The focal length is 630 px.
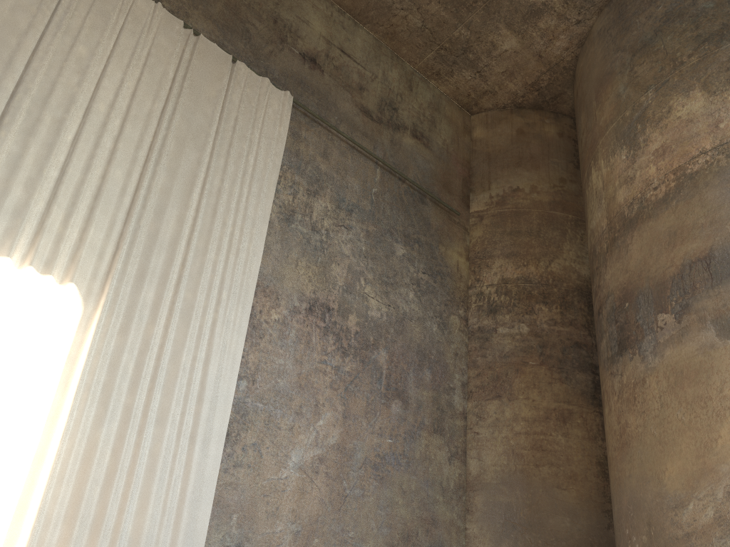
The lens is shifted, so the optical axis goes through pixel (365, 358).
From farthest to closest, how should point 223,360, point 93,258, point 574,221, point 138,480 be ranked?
1. point 574,221
2. point 223,360
3. point 93,258
4. point 138,480

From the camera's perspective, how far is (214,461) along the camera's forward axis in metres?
6.57

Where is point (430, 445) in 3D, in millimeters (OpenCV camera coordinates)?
(943, 1250, 8958)

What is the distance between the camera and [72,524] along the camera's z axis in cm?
547

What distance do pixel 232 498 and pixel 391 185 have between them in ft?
19.3

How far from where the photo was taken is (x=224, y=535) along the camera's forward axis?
258 inches

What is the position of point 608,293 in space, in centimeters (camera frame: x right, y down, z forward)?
(340, -91, 876)

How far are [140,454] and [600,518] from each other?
6268mm

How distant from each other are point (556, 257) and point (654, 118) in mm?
2755

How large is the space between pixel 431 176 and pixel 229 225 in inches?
185

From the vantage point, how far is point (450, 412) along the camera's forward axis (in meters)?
9.44

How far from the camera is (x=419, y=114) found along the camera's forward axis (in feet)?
37.5

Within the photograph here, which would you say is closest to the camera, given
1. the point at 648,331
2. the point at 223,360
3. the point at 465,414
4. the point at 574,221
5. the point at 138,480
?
the point at 138,480

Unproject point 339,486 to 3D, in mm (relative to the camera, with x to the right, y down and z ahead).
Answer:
(-311, 1574, 7698)

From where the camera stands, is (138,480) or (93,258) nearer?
(138,480)

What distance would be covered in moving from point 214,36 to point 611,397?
7.34 metres

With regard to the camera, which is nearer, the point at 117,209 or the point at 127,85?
the point at 117,209

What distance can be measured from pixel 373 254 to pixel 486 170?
3795mm

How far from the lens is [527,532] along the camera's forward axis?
8625 mm

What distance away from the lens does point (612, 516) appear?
8871mm

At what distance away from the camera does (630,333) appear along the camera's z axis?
797 centimetres

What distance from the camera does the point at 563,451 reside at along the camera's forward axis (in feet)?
30.0

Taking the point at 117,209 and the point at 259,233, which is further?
the point at 259,233
